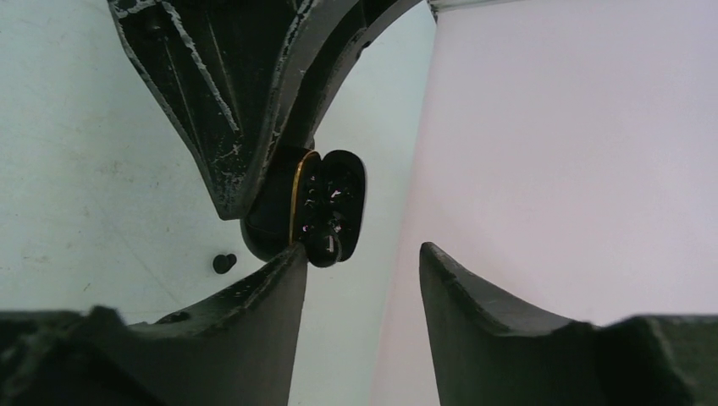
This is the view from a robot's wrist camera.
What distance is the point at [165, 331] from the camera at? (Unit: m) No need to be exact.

0.06 metres

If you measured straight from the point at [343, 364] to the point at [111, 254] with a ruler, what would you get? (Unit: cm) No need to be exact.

46 centimetres

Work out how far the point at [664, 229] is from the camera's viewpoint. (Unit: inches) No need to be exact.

24 inches

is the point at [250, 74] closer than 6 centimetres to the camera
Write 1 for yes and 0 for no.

0

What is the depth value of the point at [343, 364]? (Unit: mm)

648 millimetres

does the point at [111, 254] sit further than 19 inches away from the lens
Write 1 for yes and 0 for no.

0

